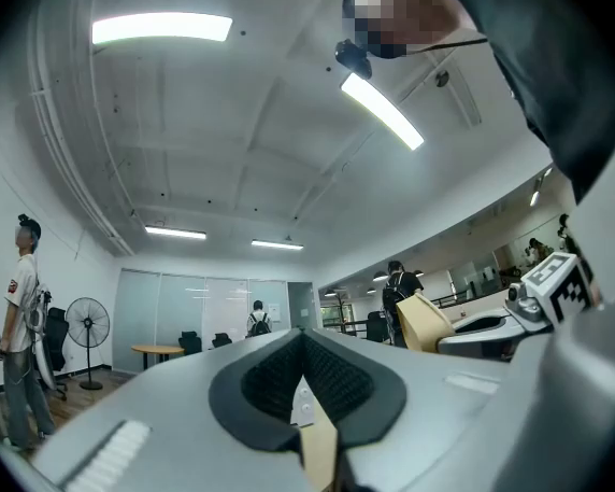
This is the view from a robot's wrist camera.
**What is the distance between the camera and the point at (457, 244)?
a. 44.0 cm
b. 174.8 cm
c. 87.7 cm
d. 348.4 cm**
d

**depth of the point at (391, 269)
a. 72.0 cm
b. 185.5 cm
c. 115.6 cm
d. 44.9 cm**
b

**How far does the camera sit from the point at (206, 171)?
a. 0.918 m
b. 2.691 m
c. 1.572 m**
b

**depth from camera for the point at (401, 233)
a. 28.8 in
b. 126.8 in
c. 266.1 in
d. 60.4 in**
b

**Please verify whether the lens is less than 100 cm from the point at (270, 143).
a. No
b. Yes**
a

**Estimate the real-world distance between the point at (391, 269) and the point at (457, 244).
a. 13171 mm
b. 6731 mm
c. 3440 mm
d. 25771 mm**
c

